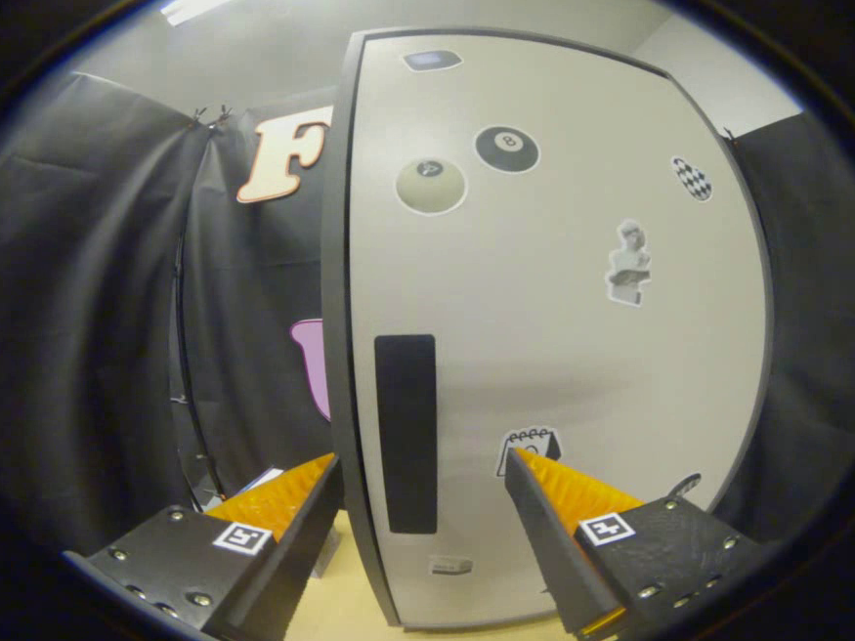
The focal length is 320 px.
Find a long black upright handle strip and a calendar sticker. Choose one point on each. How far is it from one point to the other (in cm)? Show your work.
Long black upright handle strip: at (406, 434), depth: about 18.6 cm
Calendar sticker: at (532, 442), depth: about 18.4 cm
Offset across the image: about 7.9 cm
Depth offset = 18.6 - 18.4 = 0.2 cm
Straight-line distance = sqrt(offset across the image^2 + depth offset^2) = sqrt(7.9^2 + 0.2^2) = 7.9 cm
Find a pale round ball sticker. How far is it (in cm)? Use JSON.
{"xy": [431, 186], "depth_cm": 17.7}
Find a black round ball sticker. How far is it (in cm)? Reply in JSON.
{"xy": [506, 149], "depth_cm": 17.4}
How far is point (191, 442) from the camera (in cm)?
64.7
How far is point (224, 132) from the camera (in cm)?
62.4
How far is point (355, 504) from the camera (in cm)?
18.7
